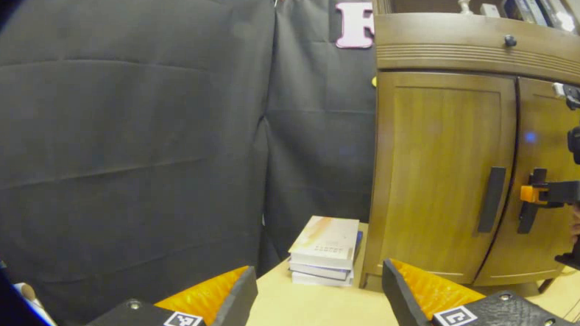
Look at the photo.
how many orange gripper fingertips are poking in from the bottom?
two
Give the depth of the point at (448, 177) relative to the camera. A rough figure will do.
43 cm
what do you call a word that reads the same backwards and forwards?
a palindrome
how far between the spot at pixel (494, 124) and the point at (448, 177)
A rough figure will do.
17 cm
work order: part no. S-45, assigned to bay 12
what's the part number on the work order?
S-45
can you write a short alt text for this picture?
a gripper with orange fingertips faces a small stack of books between a dark curtain and a wooden cabinet.
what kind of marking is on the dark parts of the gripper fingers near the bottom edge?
black and white square tags
